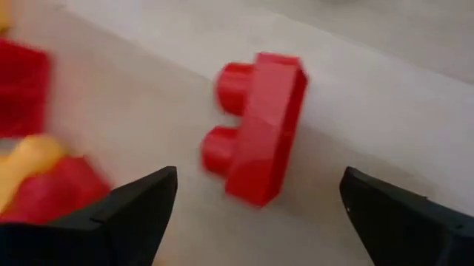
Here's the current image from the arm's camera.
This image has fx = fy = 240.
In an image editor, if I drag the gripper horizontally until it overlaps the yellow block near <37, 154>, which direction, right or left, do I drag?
left
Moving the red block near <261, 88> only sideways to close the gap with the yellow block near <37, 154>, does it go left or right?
left
